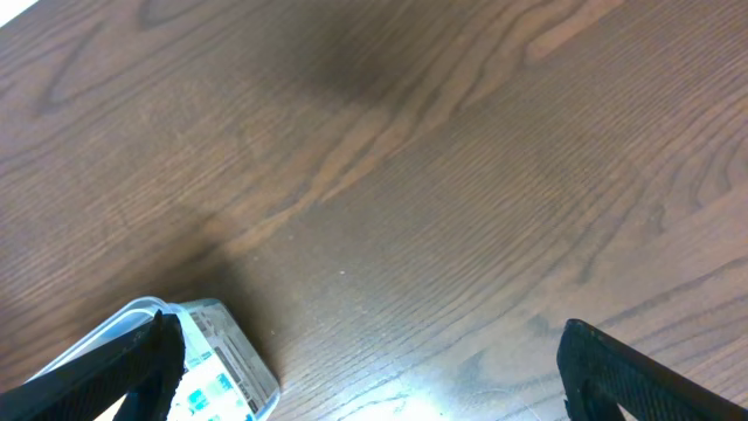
Q1. How far forward is the container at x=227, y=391, measured from the fingertips along where the gripper points? Round it.
A1. About 12 cm.

Q2. In image terms, is the container left of the end effector? Write 1 for yes and 0 for no.
A2. 1

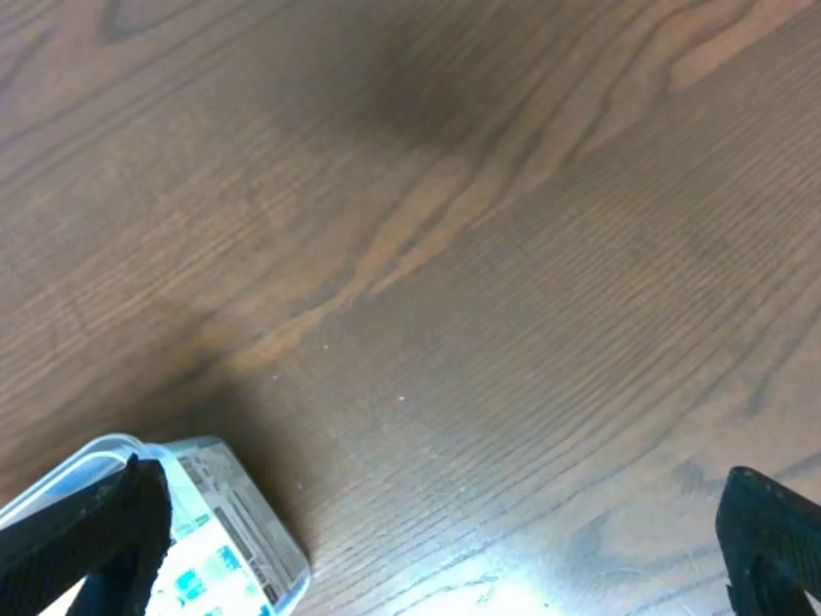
Q3. How far forward is the container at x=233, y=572, measured from the fingertips along where the gripper points? Round it.
A3. About 12 cm.

Q4. In image terms, is the container left of the end effector? Write 1 for yes and 0 for no.
A4. 1

